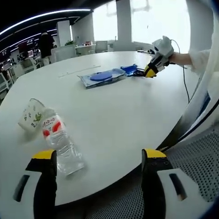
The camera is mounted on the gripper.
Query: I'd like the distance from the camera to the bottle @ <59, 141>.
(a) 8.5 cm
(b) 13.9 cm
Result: b
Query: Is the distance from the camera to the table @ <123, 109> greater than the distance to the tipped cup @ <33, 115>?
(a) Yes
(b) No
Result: a
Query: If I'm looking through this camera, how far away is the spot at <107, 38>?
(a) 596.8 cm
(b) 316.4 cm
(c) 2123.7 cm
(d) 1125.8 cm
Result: b
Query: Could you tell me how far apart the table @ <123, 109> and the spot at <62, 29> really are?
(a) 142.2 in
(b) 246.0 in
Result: b
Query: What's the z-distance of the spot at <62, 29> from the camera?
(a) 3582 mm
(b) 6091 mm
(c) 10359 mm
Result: a
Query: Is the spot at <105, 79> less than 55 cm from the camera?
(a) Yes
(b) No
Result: a
